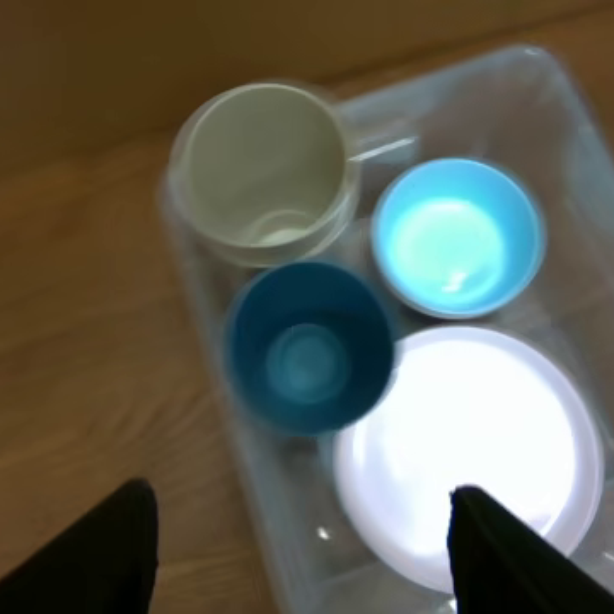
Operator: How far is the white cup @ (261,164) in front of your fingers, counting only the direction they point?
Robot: Around 28.5 cm.
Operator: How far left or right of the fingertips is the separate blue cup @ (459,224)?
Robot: 12.2 cm to the right.
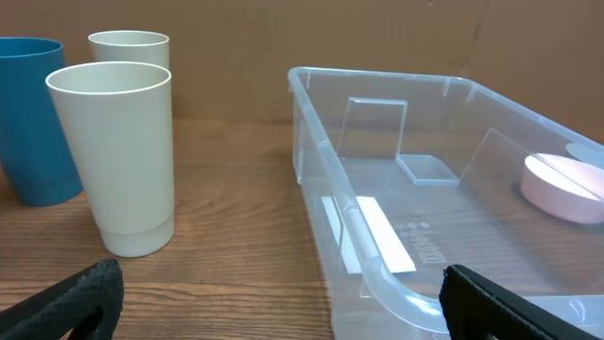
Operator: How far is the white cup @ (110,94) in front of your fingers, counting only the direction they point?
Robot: Around 14.9 cm.
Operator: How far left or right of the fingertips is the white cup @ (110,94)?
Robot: 12.0 cm to the left.
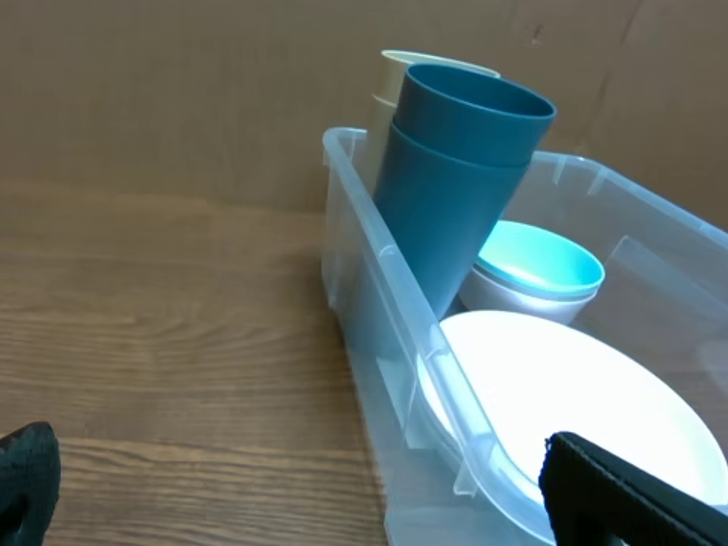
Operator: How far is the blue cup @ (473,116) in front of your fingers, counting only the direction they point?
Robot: Around 19.5 cm.
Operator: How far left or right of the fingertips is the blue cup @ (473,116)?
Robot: 8.8 cm to the right.
